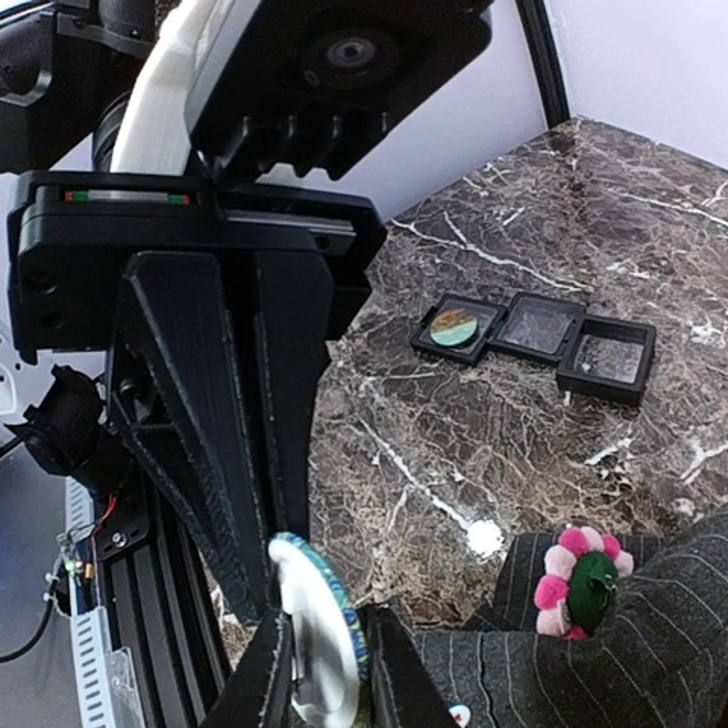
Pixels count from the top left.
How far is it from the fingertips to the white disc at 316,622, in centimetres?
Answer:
About 1.2 centimetres
